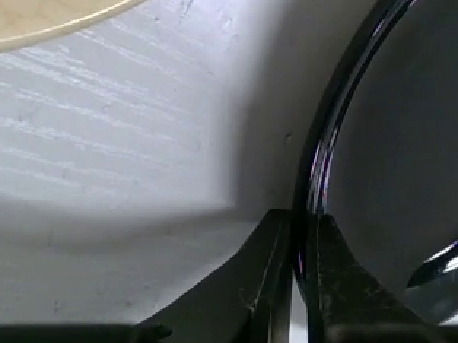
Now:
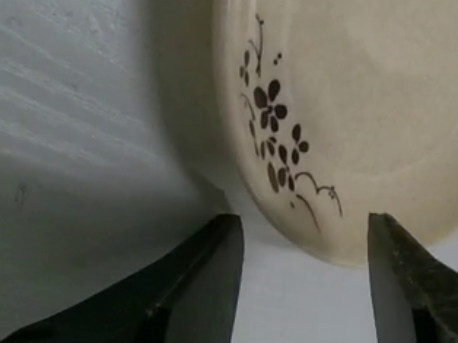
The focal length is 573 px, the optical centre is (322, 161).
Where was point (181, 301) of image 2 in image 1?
on the gripper
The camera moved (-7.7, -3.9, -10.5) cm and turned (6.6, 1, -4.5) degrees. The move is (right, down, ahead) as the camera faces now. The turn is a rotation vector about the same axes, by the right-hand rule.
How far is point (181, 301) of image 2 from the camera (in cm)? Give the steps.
Same point in image 1: it moves with the camera, so can't triangulate
Depth by eye: about 8.9 cm
